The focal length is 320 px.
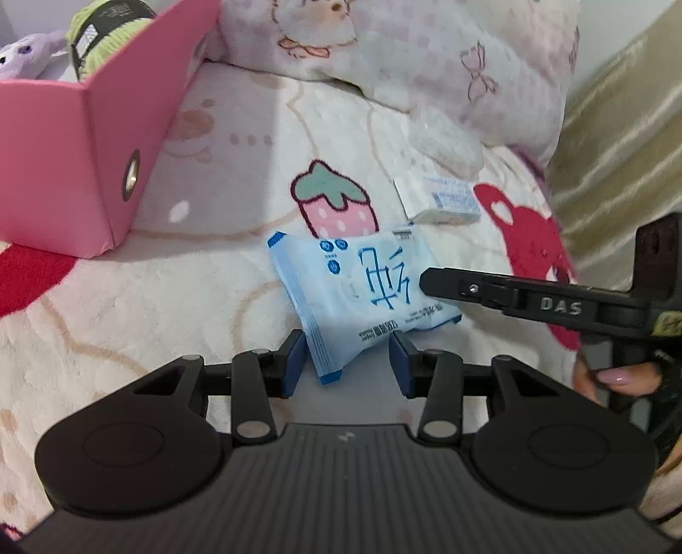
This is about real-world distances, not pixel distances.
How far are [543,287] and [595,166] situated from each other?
74.6 centimetres

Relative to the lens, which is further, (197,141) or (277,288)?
(197,141)

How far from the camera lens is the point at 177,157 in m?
0.182

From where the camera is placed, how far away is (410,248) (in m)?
0.205

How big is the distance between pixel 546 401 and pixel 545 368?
0.242 m

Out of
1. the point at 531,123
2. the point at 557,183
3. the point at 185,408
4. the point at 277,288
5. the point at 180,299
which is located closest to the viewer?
the point at 185,408

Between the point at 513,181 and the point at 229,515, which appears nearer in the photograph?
the point at 229,515

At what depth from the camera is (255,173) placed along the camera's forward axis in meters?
0.205

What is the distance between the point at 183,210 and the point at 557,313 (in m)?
0.211

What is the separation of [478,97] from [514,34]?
0.119 metres

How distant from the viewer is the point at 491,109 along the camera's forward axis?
0.349m

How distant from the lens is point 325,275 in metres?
0.161

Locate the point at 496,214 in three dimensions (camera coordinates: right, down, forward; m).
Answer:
(0.170, -0.053, 0.325)

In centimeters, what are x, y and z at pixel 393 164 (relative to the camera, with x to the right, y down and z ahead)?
(4.5, -8.9, 27.7)

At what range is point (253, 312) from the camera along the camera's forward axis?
161 mm

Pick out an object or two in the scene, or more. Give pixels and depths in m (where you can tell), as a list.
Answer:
- blue wipes packet (362, 293): 0.168 m
- purple plush toy (25, 58)
- patterned blanket (170, 298): 0.142 m
- pink box (76, 149)

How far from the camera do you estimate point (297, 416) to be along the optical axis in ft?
0.469

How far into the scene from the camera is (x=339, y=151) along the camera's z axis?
0.251 metres
